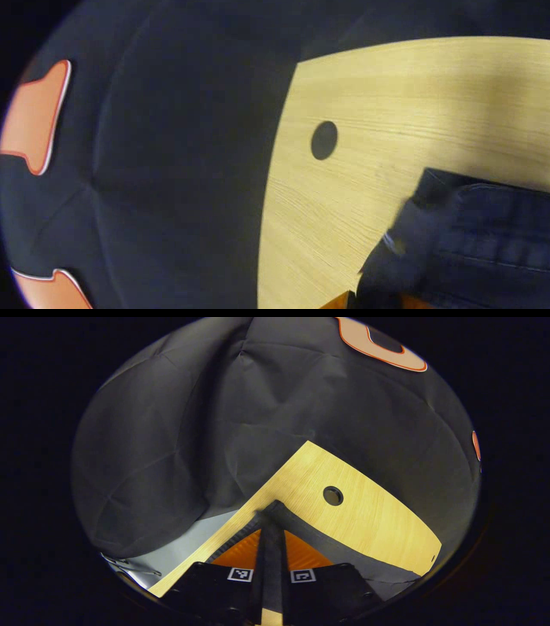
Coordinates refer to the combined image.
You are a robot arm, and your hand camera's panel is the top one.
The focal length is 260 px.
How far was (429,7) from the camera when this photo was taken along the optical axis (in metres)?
0.396

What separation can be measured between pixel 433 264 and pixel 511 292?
0.068 metres

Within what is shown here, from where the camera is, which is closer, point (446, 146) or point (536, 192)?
point (536, 192)

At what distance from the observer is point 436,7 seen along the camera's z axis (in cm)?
39.4

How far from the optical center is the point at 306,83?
38.5 centimetres

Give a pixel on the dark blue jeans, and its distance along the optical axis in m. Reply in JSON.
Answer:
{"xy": [513, 247], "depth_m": 0.097}

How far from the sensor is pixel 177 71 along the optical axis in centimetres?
32.9

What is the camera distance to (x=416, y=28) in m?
0.426

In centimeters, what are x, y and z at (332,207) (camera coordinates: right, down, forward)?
(6.8, 7.1, 28.8)

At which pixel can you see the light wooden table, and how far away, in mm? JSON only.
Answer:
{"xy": [489, 106], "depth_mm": 146}

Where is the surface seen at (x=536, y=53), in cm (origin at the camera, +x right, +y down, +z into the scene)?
(19.6, -11.4, 10.8)

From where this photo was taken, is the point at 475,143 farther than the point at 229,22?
No

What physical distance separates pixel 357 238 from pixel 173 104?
0.315m

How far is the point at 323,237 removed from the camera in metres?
0.297

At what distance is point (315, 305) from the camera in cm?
30.0

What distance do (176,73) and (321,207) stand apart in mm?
294

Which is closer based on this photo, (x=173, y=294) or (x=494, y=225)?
(x=494, y=225)

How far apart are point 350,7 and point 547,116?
39.8 centimetres

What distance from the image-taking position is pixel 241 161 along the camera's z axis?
0.412 metres
